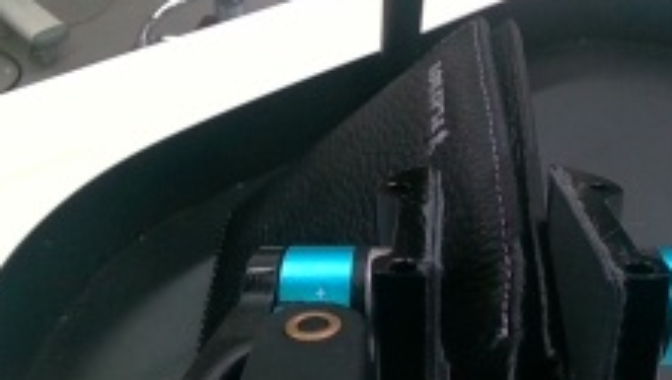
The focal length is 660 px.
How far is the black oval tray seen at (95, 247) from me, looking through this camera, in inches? Around 7.1 inches.
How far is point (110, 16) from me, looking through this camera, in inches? Around 57.5 inches.
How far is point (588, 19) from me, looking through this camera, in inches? Around 10.3 inches.
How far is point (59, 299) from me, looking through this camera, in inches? Around 6.8 inches.
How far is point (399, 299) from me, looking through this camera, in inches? Around 3.1 inches.
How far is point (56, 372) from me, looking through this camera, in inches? Around 6.7 inches.
